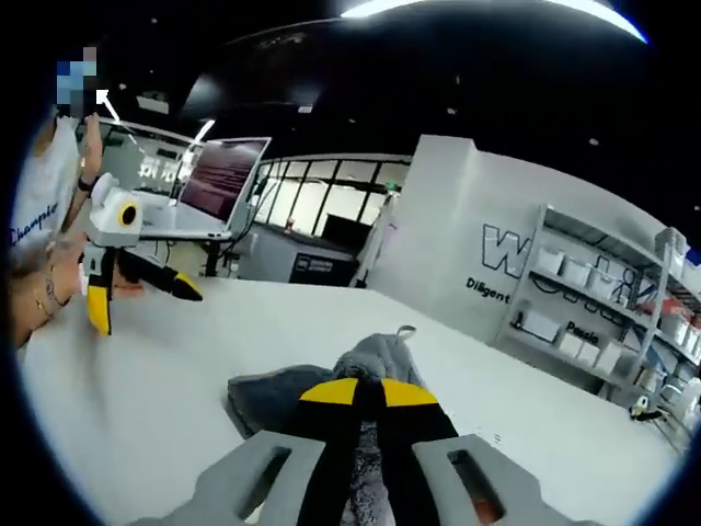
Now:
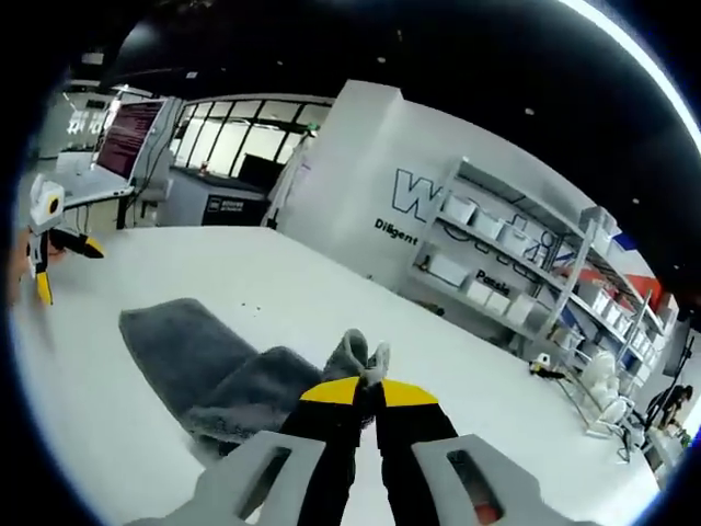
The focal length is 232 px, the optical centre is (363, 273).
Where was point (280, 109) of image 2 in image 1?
[357, 169]
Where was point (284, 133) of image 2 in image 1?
[365, 193]
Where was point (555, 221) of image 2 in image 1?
[634, 254]
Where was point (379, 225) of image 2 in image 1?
[471, 284]
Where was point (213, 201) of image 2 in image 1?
[301, 259]
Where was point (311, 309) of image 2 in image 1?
[452, 382]
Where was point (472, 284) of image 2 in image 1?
[564, 337]
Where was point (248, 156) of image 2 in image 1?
[330, 216]
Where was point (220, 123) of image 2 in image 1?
[298, 183]
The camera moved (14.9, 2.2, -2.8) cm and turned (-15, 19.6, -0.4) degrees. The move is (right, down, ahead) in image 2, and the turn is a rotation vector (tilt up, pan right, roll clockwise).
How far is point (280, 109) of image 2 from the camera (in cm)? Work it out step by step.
Same point in image 1: (357, 169)
Lens distortion: too large to triangulate
Estimated depth ~ 315.4 cm
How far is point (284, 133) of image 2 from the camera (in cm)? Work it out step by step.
Same point in image 1: (365, 193)
Lens distortion: too large to triangulate
Estimated depth ~ 321.2 cm
